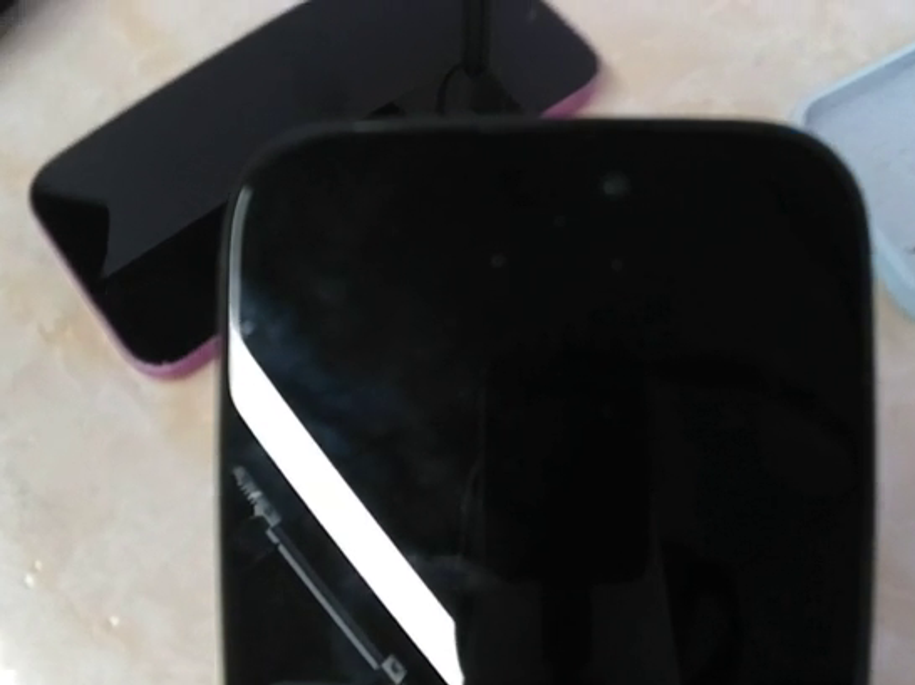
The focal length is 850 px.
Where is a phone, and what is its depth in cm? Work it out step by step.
Position in the image: (548, 409)
Opposite edges: (220, 462), (873, 460)
Apparent size = sqrt((873 - 220)**2 + (462 - 460)**2) = 653 px
Physical size ~ 7.0 cm
Distance from the camera = focal length * physical size / apparent size = 850 * 7.0 / 653 = 9.1 cm
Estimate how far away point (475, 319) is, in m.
0.089
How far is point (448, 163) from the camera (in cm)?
9.0
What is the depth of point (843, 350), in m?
0.088
